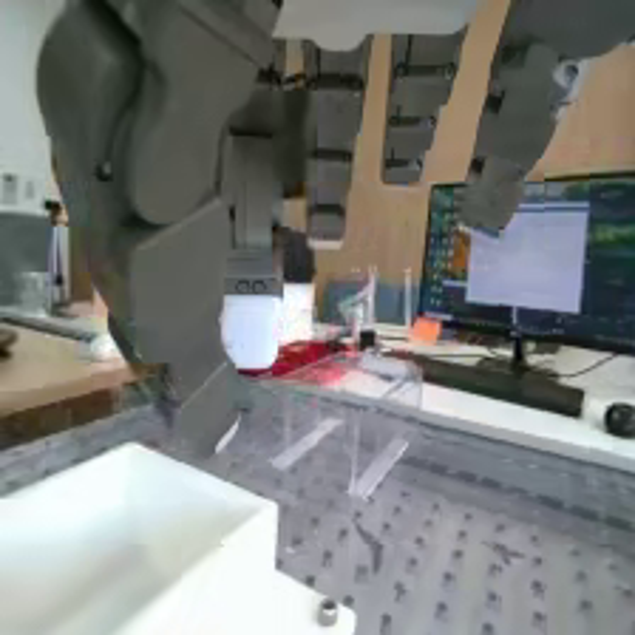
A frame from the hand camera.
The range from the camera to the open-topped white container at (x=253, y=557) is 16.7 cm.
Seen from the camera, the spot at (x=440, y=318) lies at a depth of 113.1 cm.
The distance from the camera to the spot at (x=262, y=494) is 32.0 cm.
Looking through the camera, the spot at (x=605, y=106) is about 230.1 cm away.
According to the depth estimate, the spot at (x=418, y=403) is 44.5 cm from the camera.
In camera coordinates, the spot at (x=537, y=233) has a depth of 100.2 cm.
